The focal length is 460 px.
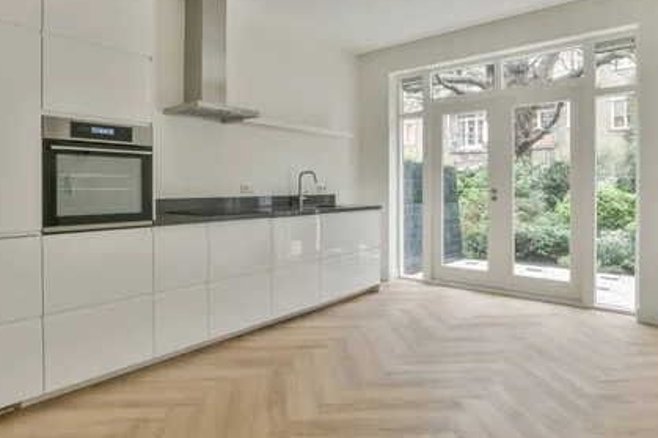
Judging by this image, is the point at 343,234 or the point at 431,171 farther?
the point at 431,171

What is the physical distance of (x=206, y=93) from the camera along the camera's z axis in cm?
348

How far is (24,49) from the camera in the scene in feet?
6.95

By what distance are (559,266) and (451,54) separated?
2.37 meters

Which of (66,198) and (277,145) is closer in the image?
(66,198)

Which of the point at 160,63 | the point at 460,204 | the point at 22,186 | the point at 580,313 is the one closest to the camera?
the point at 22,186

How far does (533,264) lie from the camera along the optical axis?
464 centimetres

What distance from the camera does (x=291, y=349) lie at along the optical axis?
10.7 feet

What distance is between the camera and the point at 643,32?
3807 mm

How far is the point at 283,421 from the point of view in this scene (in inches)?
88.9

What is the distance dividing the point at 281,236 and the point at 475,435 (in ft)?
6.60

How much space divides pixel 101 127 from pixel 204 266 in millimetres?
1117

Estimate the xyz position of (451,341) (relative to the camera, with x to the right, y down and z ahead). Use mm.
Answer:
(868, 871, 3419)

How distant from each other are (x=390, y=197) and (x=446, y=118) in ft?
3.54

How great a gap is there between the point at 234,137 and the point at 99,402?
2389mm

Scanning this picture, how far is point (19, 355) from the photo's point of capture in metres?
2.17

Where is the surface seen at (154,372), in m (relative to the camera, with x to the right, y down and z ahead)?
(-1.08, 0.94, 2.80)

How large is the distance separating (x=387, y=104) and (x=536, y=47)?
5.32 feet

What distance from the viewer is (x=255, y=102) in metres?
4.25

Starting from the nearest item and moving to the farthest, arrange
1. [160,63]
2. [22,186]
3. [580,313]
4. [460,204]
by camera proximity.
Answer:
[22,186], [160,63], [580,313], [460,204]

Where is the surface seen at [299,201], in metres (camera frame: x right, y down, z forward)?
(-0.31, -0.18, 4.63)

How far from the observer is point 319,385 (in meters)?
2.67
